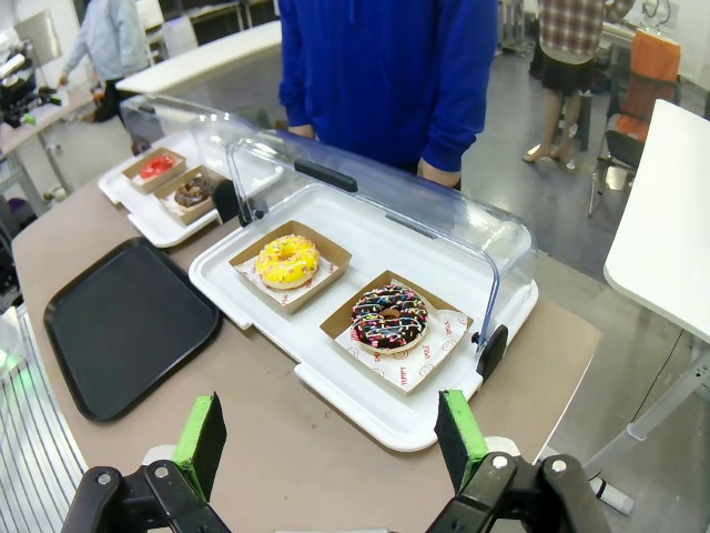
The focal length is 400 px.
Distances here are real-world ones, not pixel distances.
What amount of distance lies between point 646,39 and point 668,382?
1819mm

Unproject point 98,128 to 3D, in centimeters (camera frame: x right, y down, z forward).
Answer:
(-164.6, -93.6, 207.7)

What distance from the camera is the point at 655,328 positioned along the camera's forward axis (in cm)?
135.0

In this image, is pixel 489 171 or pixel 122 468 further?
pixel 489 171

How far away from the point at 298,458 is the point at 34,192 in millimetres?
1884

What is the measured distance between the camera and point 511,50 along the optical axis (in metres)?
4.290

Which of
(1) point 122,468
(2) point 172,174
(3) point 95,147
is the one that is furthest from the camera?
(3) point 95,147

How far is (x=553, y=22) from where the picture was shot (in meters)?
1.731

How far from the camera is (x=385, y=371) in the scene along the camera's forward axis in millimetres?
458

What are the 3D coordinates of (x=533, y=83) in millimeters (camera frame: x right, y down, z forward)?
(1864, -1998, 3593)

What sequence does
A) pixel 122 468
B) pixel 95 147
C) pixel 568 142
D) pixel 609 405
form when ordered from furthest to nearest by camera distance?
1. pixel 568 142
2. pixel 95 147
3. pixel 609 405
4. pixel 122 468

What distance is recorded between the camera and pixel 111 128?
2.163m

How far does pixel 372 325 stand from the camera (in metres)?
0.480

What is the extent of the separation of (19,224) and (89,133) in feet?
2.388

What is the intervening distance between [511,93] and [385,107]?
338.7 cm

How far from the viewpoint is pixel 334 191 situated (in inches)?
28.18

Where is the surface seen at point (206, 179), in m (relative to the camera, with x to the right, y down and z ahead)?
(-0.305, -0.196, 0.771)

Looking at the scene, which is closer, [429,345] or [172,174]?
[429,345]

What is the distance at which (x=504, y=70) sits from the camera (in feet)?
12.853

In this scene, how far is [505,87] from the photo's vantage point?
11.617ft

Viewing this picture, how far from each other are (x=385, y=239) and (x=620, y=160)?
5.762ft

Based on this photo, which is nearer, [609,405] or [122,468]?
[122,468]

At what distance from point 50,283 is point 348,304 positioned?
2.061 feet
